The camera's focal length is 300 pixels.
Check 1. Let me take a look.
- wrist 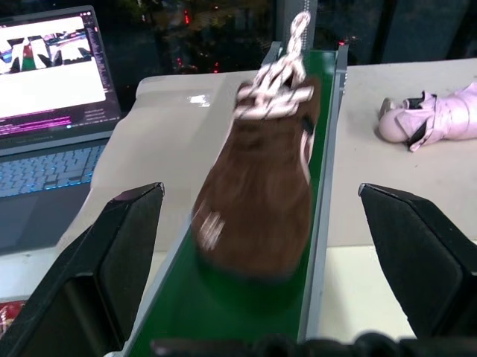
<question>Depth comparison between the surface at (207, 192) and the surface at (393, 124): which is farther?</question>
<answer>surface at (393, 124)</answer>
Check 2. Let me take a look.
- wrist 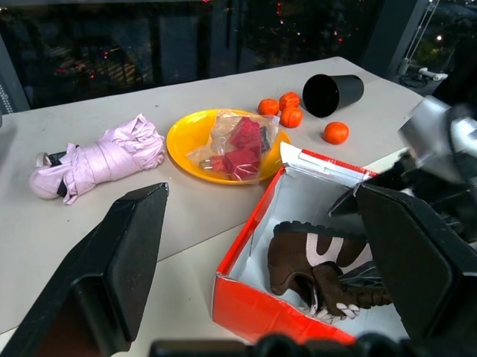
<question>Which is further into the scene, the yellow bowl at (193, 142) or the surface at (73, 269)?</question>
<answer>yellow bowl at (193, 142)</answer>
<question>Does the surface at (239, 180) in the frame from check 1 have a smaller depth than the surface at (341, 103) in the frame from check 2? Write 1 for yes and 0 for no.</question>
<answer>1</answer>
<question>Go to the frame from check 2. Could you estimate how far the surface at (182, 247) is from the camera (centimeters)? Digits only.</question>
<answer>33.0</answer>
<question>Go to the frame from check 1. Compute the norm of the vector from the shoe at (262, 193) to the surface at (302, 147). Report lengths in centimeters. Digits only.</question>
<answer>4.0</answer>
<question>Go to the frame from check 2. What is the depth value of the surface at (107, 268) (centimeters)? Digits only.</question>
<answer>6.0</answer>
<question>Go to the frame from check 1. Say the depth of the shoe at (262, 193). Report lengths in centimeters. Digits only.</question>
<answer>15.0</answer>
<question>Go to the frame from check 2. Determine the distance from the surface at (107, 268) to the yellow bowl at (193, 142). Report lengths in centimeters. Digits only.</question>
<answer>42.3</answer>
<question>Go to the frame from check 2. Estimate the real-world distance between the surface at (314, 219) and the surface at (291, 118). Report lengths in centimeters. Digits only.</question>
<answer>25.7</answer>
